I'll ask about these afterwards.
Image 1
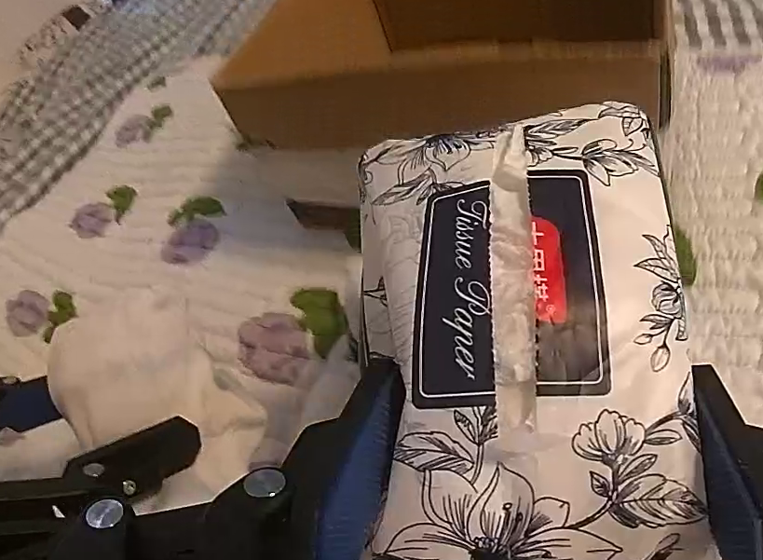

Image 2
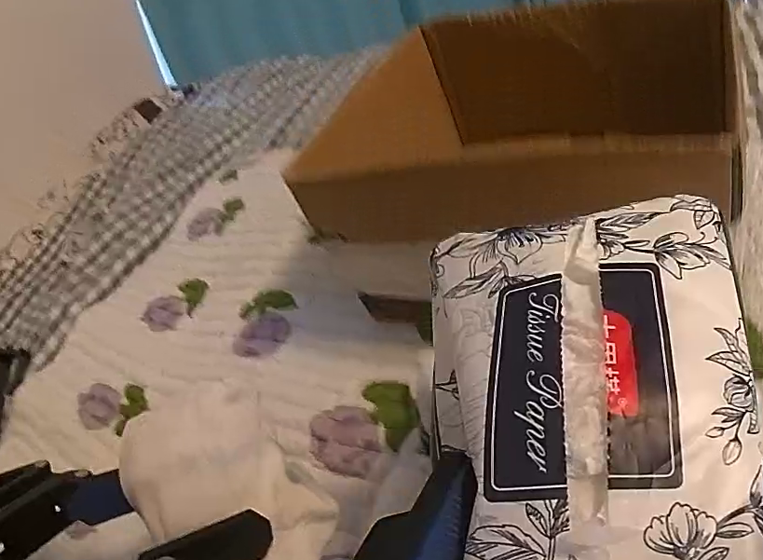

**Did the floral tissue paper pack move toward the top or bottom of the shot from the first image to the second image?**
Bottom

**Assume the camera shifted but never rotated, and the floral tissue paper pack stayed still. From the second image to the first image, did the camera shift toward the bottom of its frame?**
Yes

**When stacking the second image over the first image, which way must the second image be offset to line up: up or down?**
Up

